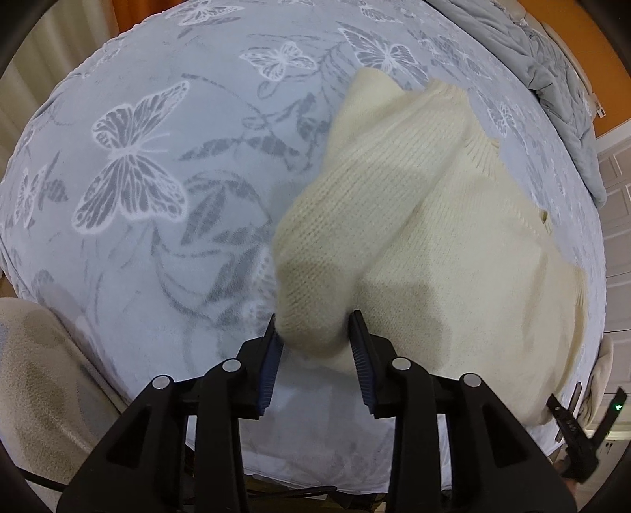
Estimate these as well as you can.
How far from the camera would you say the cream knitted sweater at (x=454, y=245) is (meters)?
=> 0.158 meters
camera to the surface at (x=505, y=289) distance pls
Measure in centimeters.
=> 17.0 centimeters
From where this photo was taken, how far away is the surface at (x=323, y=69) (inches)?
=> 7.1 inches
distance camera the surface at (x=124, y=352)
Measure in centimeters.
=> 10.6 centimeters
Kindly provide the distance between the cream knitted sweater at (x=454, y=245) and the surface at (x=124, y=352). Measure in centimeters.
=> 23.4 centimeters
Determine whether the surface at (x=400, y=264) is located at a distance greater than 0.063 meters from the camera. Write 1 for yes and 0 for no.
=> 1
